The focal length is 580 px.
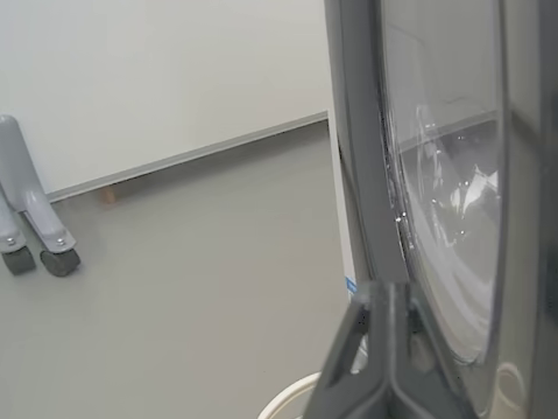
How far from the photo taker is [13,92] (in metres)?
1.12

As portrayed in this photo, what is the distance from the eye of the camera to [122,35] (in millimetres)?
1144

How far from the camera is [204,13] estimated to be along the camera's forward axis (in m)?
1.18

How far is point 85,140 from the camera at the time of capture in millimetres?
1168

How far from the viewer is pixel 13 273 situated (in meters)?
1.14

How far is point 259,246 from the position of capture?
3.565 feet

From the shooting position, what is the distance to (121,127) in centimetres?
118.2

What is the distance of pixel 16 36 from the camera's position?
109.8 centimetres

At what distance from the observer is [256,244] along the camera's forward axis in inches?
43.19

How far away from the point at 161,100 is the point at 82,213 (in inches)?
14.02

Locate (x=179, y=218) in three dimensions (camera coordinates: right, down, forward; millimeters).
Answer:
(-206, 24, 1252)

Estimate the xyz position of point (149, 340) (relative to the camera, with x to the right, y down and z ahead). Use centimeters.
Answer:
(-19.9, 20.2, 89.5)

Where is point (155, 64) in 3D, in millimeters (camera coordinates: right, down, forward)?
(-229, -267, 1174)
